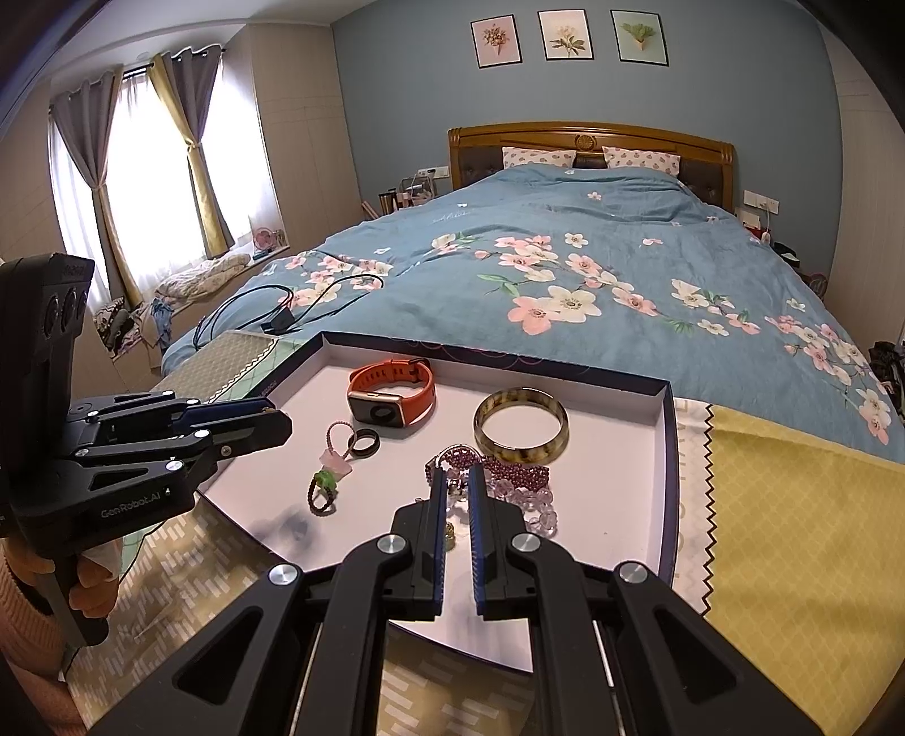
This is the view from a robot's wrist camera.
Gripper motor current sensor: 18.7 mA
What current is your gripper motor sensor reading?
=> My gripper motor current sensor reads 18.7 mA.
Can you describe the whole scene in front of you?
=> A shallow white-lined tray with a dark rim holds a smartwatch with an orange strap, a bangle, hair ties and beaded jewellery. Behind it is a large bed with a blue floral cover, in a bedroom with a curtained window and three framed plant pictures on the wall. Black gripper jaws reach in from the bottom, and a hand holds another gripper on the left.
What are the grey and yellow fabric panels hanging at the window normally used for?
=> Blocking light and giving privacy.
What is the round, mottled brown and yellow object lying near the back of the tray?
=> A bangle bracelet.
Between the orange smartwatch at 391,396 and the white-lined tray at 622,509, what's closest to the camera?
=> The white-lined tray
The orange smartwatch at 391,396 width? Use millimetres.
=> About 63 mm
